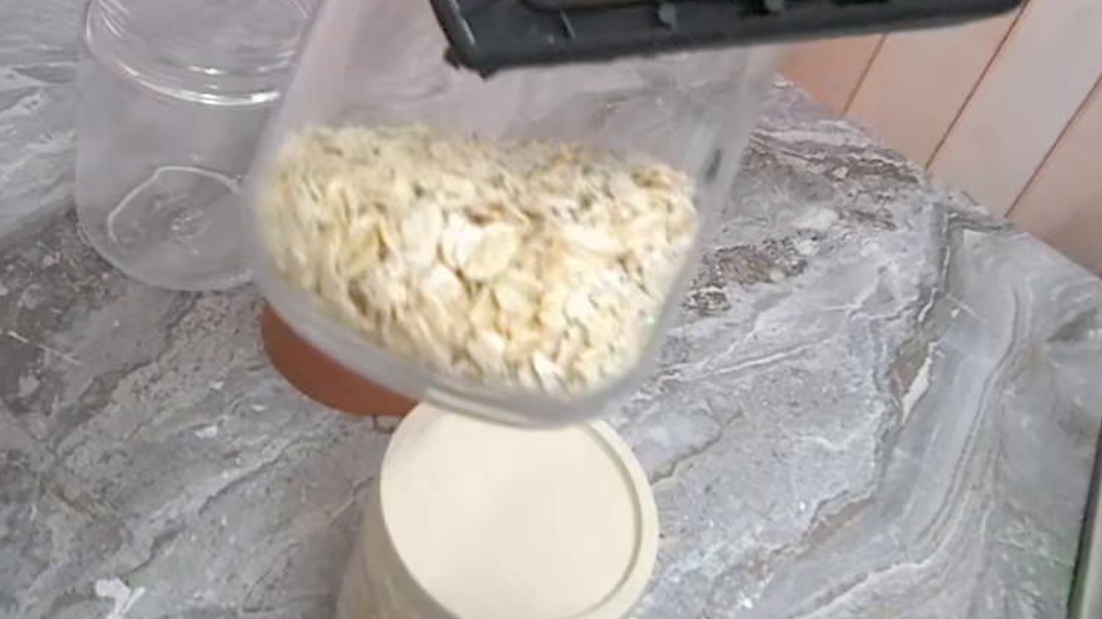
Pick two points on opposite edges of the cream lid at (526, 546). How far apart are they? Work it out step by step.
True size ~ 7.6 cm
Edge pixels: (368, 528), (653, 561)
Size in pixels = sqrt((653 - 368)**2 + (561 - 528)**2) = 287 px
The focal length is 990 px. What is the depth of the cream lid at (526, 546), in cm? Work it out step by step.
Distance = focal length * true size / size in pixels = 990 * 7.6 / 287 = 26.2 cm
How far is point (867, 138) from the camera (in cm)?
65.3
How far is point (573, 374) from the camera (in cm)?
15.6
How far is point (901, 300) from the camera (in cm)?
52.8
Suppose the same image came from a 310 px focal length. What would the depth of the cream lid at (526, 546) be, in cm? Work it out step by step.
Distance = focal length * true size / size in pixels = 310 * 7.6 / 287 = 8.2 cm
